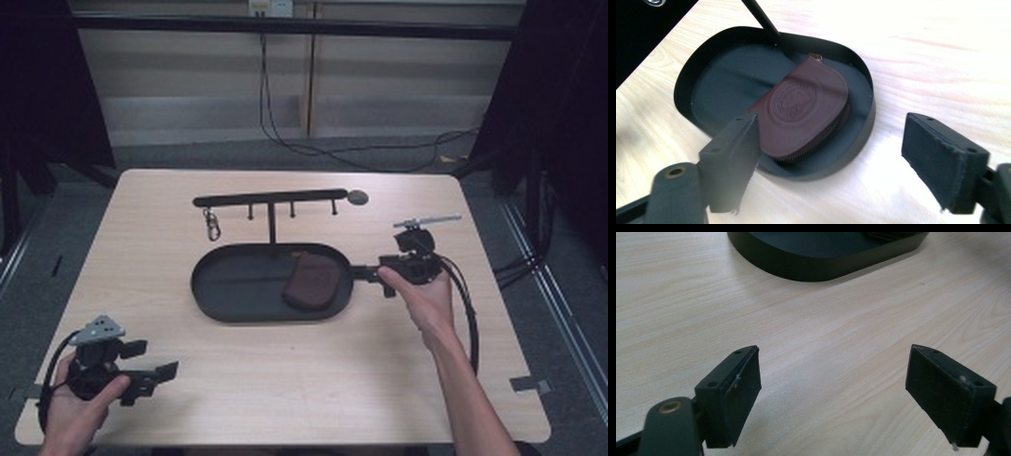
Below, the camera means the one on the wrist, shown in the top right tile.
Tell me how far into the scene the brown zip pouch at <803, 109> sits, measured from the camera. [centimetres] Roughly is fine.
20 cm
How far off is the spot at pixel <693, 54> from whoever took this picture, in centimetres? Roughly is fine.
31 cm
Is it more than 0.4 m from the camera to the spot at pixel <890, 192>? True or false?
False
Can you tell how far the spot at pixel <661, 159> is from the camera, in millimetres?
278 mm
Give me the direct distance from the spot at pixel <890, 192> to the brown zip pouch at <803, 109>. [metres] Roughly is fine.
0.10 m
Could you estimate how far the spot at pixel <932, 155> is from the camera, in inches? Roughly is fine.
3 in
